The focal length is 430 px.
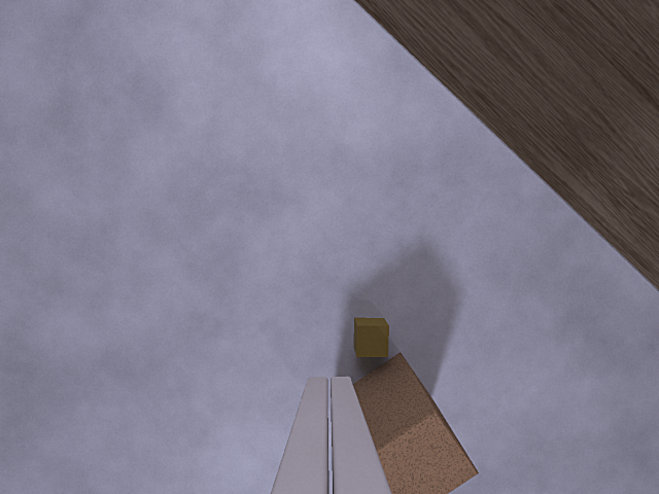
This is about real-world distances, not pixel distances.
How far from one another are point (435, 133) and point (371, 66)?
6.4 cm

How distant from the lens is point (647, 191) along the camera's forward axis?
1.163m

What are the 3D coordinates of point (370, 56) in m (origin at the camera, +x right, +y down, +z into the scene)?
(0.028, -0.132, 0.296)

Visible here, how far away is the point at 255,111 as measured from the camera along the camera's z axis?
29.7 centimetres

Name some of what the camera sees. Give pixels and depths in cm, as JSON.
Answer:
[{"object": "box", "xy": [411, 432], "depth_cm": 22.2}, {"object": "cube", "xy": [371, 338], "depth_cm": 29.1}]

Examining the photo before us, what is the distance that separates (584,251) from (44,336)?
0.393 m

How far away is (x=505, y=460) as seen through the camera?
324 millimetres

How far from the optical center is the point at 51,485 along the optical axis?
0.314 metres

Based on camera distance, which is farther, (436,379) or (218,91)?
(436,379)

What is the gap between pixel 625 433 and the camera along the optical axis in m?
0.326

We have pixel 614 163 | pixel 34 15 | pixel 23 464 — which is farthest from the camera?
pixel 614 163

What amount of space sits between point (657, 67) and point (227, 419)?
54.66 inches

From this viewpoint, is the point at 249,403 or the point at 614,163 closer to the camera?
the point at 249,403

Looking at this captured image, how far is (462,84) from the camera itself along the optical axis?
1.123m

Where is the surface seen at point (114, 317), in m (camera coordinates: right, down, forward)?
(-0.153, 0.050, 0.306)

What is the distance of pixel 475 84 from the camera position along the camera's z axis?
112.4 cm

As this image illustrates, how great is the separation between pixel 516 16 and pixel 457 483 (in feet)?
3.996

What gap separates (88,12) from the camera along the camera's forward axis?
0.288 m
